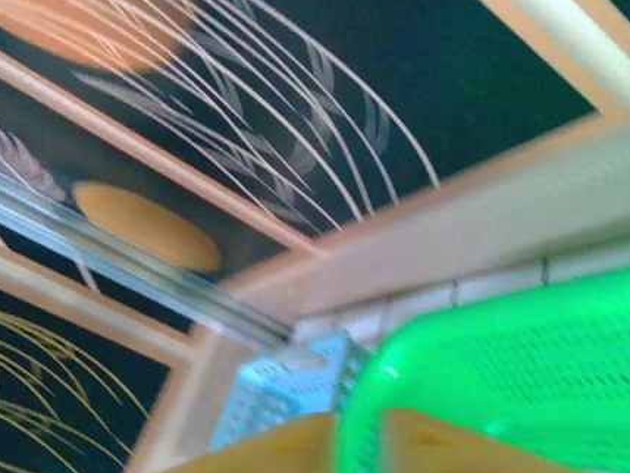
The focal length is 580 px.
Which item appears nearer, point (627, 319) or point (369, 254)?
point (627, 319)

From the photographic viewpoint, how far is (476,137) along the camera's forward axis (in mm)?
352

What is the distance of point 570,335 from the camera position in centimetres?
29.4

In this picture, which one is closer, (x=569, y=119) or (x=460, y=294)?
(x=569, y=119)

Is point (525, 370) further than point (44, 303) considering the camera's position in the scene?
No

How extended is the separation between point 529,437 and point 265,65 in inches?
11.44

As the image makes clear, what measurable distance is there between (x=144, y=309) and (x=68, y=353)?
102mm

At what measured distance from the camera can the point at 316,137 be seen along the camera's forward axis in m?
0.410

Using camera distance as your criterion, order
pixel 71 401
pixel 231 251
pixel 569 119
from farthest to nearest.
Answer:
1. pixel 71 401
2. pixel 231 251
3. pixel 569 119

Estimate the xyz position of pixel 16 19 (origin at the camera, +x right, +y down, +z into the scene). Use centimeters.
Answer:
(-20.7, -15.1, 41.0)

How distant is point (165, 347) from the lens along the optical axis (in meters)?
0.759

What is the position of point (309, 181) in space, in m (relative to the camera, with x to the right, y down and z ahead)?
(-0.004, -0.044, 0.465)

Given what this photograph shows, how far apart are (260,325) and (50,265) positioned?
275mm

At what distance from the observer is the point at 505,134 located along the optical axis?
0.340m

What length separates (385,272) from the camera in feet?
1.840

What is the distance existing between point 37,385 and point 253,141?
434mm

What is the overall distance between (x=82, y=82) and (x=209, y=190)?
140 millimetres

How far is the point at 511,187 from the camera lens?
37.9cm

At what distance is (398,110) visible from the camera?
14.00 inches

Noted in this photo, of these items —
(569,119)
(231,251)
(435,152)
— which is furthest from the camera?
(231,251)

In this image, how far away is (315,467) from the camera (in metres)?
0.081

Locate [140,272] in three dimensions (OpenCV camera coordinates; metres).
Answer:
(-0.216, 0.044, 0.734)

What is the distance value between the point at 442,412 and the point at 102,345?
1.578 ft
